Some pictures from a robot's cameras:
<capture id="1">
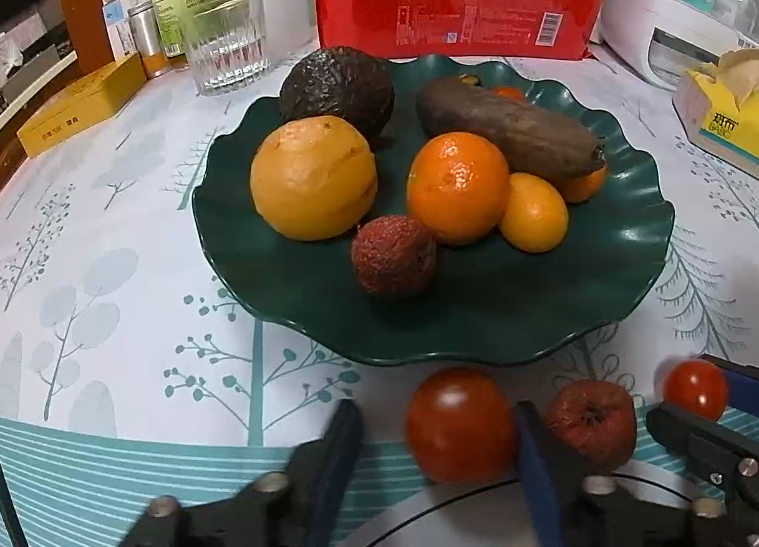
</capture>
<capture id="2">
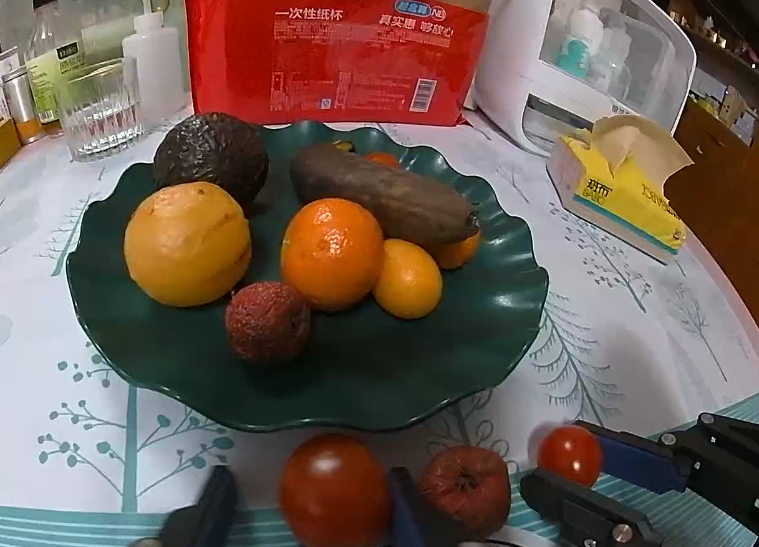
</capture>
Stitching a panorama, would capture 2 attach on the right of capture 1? yes
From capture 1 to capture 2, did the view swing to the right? yes
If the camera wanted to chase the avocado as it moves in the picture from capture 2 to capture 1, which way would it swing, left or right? right
